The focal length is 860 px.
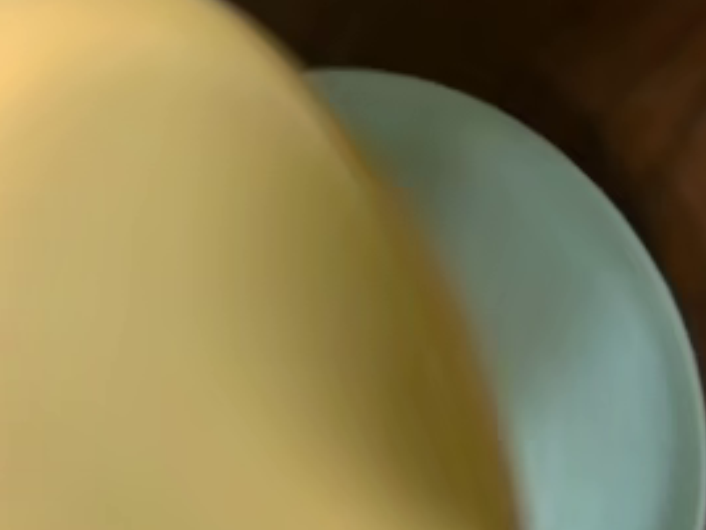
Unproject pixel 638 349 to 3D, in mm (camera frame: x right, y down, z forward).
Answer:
(71, 21, 203)

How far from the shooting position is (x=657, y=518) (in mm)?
198

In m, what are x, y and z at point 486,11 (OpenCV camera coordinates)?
(0.036, -0.066, 0.225)

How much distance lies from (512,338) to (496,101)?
62 mm

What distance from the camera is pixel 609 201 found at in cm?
21.2

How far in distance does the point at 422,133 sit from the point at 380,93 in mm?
15

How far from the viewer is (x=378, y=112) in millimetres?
226

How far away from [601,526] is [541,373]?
0.136ft

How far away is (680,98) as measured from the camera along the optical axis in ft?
0.672

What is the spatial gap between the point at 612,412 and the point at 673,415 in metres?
0.015

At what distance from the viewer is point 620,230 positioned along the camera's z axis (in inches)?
7.98

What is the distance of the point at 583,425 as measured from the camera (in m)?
0.208

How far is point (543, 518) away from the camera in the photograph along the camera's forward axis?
0.690 feet

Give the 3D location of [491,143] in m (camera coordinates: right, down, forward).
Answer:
(0.036, -0.030, 0.216)

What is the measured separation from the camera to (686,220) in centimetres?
20.4

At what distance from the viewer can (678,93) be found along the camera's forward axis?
0.205 metres
